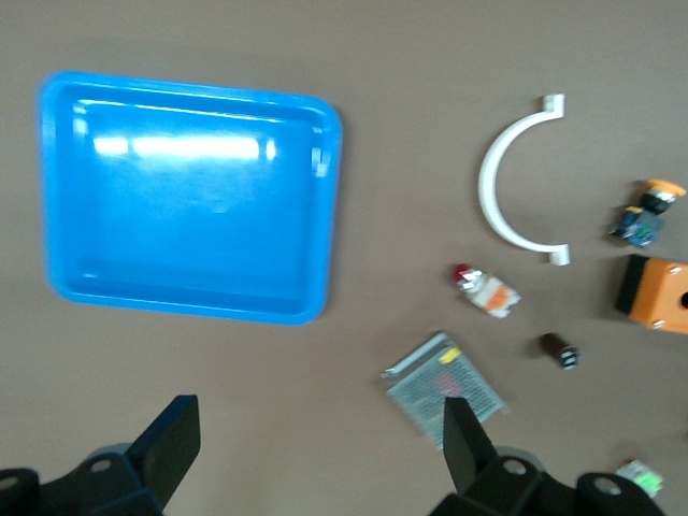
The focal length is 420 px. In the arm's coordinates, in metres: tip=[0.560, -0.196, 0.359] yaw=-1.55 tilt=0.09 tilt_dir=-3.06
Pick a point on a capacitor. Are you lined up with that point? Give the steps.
Capacitor: at (558, 349)
Spot straight below the gripper: (337, 261)
Gap right in the picture: about 0.266 m
Gap up in the picture: about -0.106 m
Picture right, in the arm's axes = (cos(yaw), sin(yaw)) = (cos(-1.55), sin(-1.55)) = (0.021, -1.000)
Picture up, in the arm's axes = (-sin(yaw), cos(yaw)) = (1.000, 0.021)
Move = gap right * picture right + gap up * picture up = 0.266 * (0.021, -1.000) + (-0.106) * (1.000, 0.021) = (-0.100, -0.268) m
Goal = tip + move = (0.560, -0.196) + (-0.100, -0.268) = (0.460, -0.464) m
Length of the move = sqrt((-0.100)^2 + (-0.268)^2) = 0.286 m
Lined up (within 0.02 m)? 0.286 >= 0.02, so no
